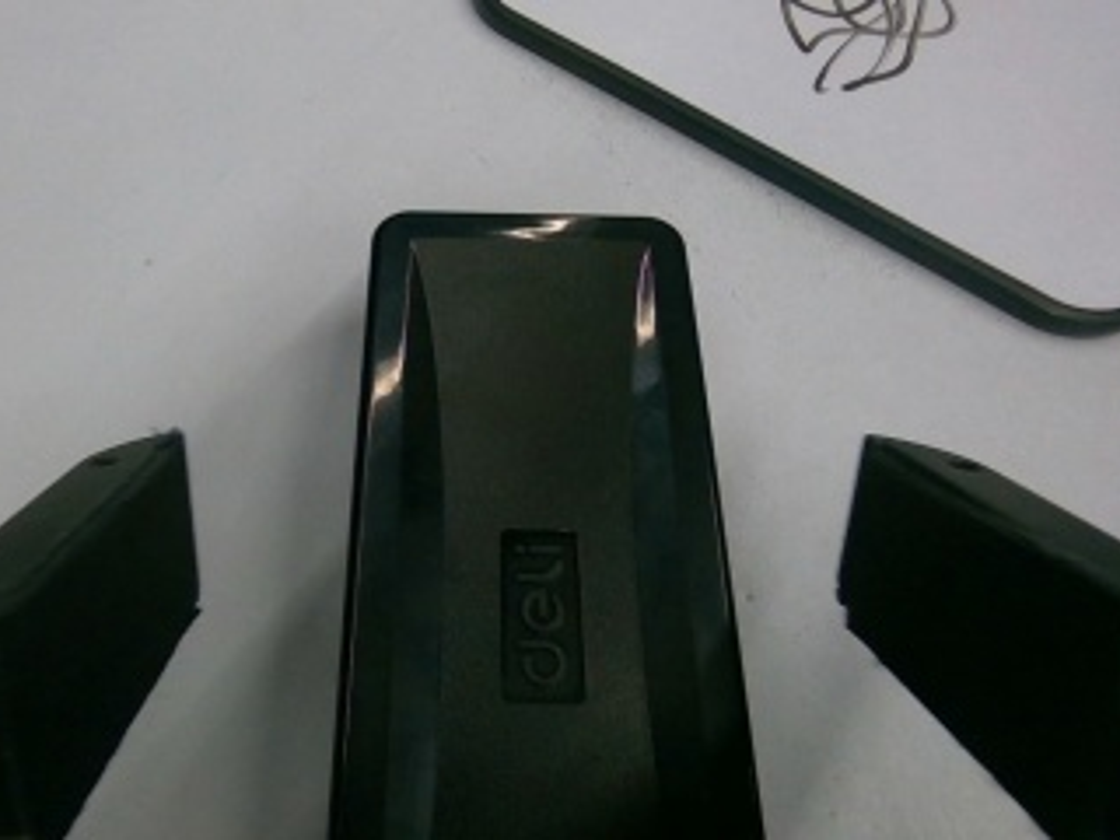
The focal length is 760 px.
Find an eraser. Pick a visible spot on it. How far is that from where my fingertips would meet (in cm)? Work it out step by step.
Where the fingertips would meet: at (516, 470), depth ≈ 11.4 cm
Eraser: at (523, 351), depth ≈ 11.2 cm
Ahead = object depth - fingertip depth = 11.2 - 11.4 = -0.2 cm
Right of the fingertips ≈ 0.1 cm
Down from the fingertips ≈ -1.8 cm
Straight-line distance = √(ahead² + right² + down²) = √((-0.2)² + 0.1² + (-1.8)²) = 1.8 cm
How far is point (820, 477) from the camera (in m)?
0.134
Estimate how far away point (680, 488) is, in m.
0.103
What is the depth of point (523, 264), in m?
0.117
